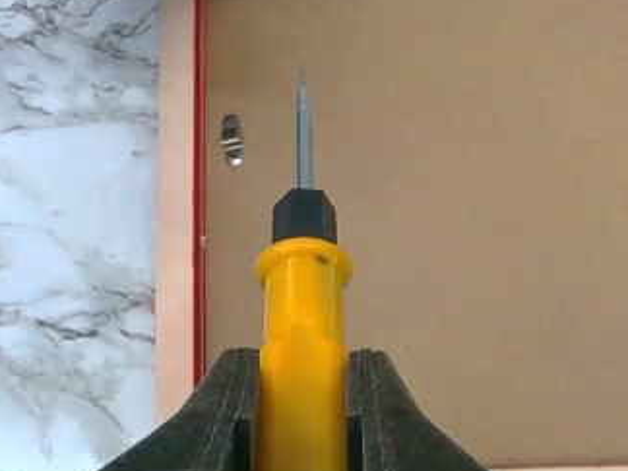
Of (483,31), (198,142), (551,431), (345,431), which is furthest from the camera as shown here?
(198,142)

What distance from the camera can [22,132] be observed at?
1.170ft

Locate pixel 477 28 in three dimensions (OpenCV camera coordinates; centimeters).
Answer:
(6.4, -8.0, 29.7)

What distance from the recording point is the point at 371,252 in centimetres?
28.9

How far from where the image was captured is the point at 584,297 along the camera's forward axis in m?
0.27

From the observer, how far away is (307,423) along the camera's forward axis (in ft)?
0.39

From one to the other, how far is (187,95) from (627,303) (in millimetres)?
194

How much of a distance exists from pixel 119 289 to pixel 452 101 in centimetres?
15.8

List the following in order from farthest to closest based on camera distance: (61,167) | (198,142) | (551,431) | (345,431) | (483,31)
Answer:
(61,167) > (198,142) > (483,31) > (551,431) > (345,431)

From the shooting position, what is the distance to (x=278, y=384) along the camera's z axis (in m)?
0.12

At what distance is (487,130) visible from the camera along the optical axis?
0.29 meters

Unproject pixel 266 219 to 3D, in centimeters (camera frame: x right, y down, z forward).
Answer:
(-1.9, -0.6, 30.4)

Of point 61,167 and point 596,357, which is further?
point 61,167

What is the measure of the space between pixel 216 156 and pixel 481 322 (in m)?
0.13

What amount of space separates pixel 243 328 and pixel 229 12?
0.14m

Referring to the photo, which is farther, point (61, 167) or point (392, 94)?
point (61, 167)

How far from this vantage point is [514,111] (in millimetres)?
286

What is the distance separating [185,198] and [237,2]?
8.7 cm

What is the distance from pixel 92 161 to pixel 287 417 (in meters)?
0.25

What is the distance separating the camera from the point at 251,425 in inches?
4.43

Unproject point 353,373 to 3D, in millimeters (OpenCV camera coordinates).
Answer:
(7, 23, 129)

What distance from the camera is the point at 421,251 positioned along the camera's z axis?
284mm

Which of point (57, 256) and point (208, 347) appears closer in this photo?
point (208, 347)
